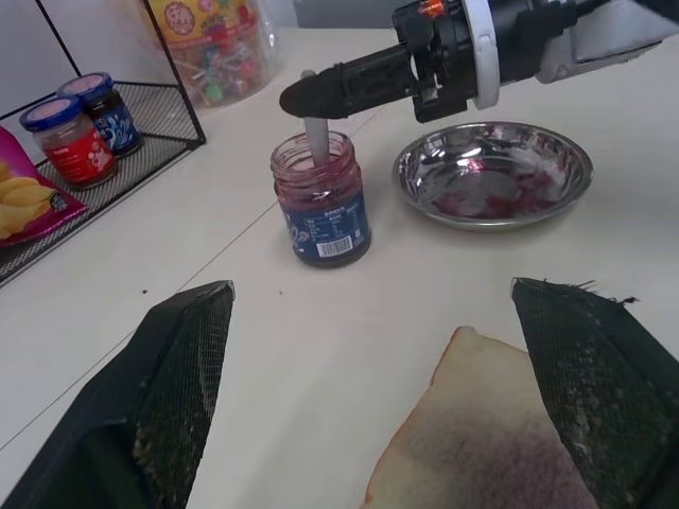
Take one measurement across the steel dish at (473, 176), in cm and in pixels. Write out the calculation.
True span ≈ 13.7 cm
Edge pixels: (398, 184), (592, 166)
Span in pixels = √((592 - 398)² + (184 - 166)²) = 195 px
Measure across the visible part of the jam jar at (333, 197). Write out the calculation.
True span ≈ 5.5 cm
Edge pixels: (281, 206), (363, 193)
Span in pixels = √((363 - 281)² + (206 - 193)²) = 83 px
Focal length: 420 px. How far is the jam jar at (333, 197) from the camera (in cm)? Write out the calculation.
Depth = focal length × true span / span in pixels = 420 × 5.5 / 83 = 27.8 cm
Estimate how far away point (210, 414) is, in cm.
8.3
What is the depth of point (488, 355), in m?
0.217
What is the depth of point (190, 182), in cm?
43.9
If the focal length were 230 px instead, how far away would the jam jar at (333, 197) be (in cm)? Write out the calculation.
Depth = focal length × true span / span in pixels = 230 × 5.5 / 83 = 15.2 cm
